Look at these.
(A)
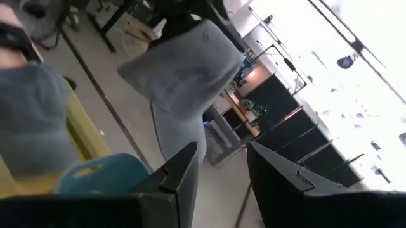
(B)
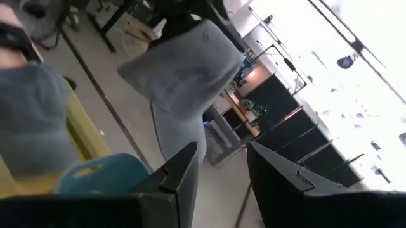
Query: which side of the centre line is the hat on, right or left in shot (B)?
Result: left
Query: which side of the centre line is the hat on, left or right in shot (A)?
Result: left
